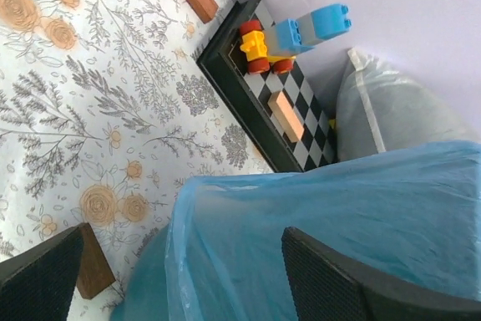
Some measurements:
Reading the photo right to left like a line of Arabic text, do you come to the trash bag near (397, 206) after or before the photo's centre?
Before

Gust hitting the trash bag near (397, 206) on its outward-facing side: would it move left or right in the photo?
Left

